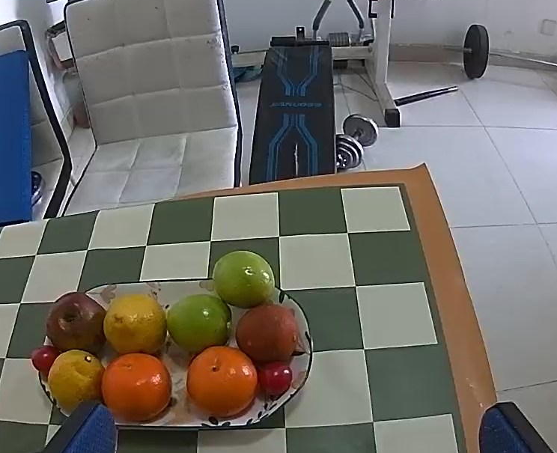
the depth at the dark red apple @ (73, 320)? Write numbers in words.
forty centimetres
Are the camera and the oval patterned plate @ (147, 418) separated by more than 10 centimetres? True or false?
true
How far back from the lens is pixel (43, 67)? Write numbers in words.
one hundred seventy-seven centimetres
